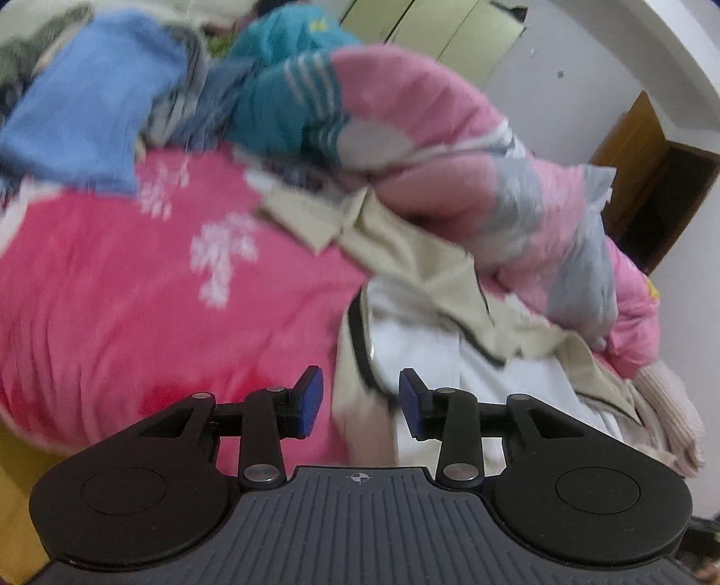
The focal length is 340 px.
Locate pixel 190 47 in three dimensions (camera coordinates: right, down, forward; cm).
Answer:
(-24.8, -36.6, 34.2)

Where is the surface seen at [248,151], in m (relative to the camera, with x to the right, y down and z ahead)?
(-0.196, -0.256, 0.530)

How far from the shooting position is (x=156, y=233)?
29.0cm

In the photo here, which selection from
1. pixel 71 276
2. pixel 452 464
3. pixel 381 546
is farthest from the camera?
pixel 71 276

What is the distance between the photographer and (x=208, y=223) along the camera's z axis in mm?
349

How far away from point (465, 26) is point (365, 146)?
1880mm

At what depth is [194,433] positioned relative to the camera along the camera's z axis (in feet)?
0.24

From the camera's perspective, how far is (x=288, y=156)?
1.828ft

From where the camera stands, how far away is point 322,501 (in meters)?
0.05

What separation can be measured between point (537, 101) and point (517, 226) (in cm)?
220.8

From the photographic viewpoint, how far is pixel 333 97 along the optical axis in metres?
0.44

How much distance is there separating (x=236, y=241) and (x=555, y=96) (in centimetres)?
267.5

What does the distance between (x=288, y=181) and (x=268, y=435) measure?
534 mm

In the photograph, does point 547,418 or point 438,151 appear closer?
point 547,418

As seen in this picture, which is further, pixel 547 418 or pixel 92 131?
pixel 92 131

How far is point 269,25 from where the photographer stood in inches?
19.45

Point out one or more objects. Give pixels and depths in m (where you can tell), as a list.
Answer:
- rolled pink-and-grey quilt [518,180]: 0.520 m
- pink blanket [135,293]: 0.229 m
- blue cloth [90,108]
- beige-and-white garment [428,342]

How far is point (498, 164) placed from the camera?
1.667 ft
